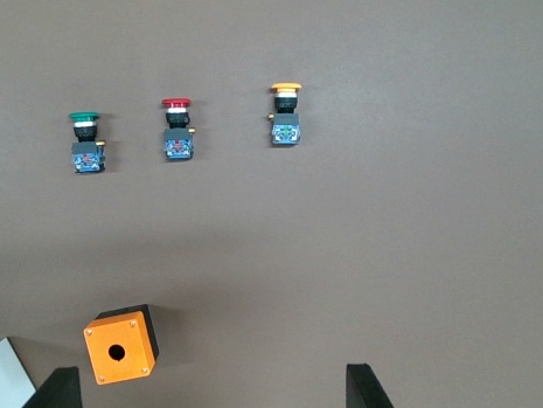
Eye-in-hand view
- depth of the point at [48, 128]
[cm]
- Roughly 59.4 centimetres.
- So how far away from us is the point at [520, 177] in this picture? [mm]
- Roughly 630 millimetres.
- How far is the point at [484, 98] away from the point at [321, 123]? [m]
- Roughly 0.217 metres.
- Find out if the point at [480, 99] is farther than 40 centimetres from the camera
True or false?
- True.
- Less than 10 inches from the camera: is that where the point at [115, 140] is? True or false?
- False.
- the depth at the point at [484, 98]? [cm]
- Roughly 61.6 centimetres.
